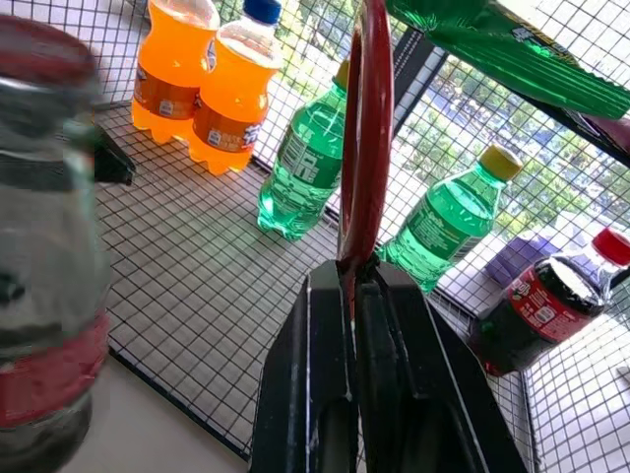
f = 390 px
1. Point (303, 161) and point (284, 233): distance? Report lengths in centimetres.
8.0 centimetres
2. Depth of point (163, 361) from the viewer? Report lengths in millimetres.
I'd say 222 millimetres.
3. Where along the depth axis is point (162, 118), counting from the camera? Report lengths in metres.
Roughly 0.343 metres from the viewpoint.
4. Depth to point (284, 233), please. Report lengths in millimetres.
Maybe 356 millimetres.
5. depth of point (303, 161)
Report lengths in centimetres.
I'd estimate 30.2 centimetres.
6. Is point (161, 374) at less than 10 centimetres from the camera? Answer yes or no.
No
